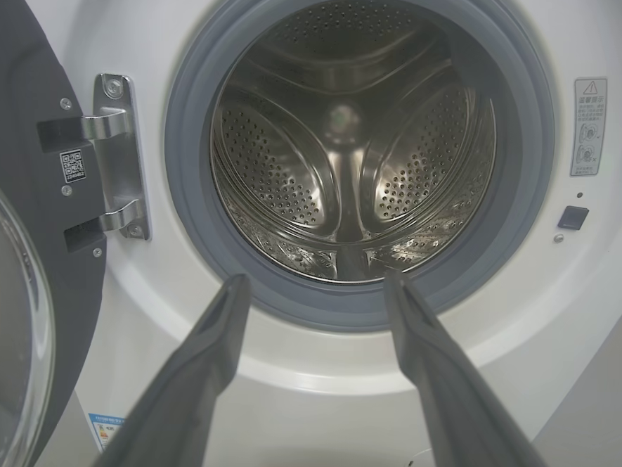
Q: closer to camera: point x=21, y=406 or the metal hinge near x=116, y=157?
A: Point x=21, y=406
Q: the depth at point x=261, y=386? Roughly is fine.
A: Approximately 39cm
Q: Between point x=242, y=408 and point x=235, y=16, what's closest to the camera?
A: Point x=235, y=16
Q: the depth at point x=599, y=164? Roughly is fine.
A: Approximately 29cm
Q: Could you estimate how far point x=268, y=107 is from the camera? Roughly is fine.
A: Approximately 61cm
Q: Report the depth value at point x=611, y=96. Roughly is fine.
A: Approximately 26cm
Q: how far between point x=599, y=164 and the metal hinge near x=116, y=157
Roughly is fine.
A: Approximately 41cm
